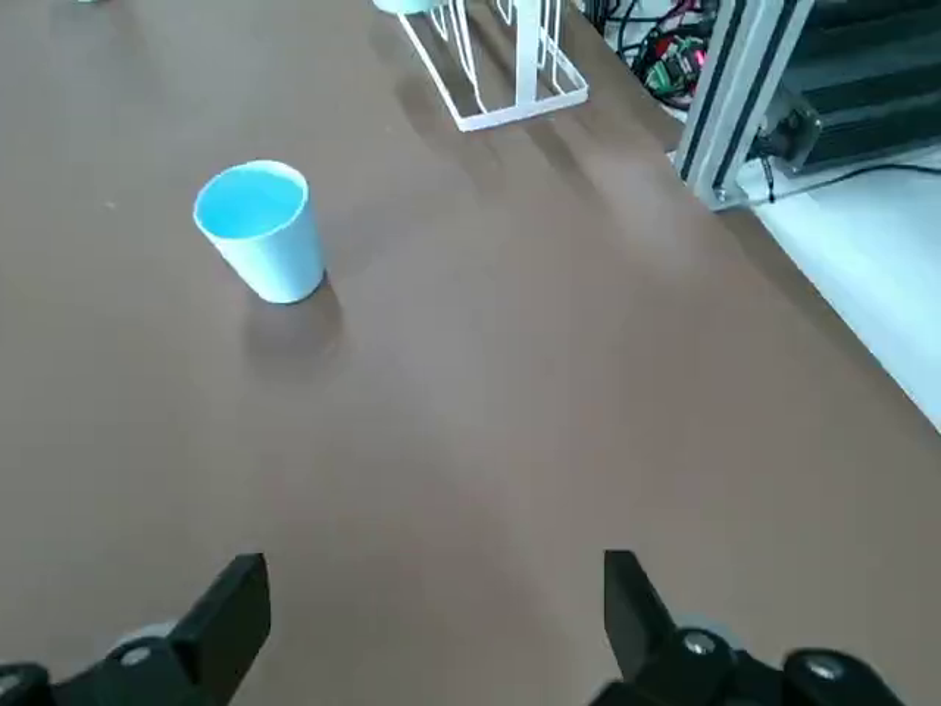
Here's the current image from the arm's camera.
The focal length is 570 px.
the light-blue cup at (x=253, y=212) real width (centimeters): 7.2
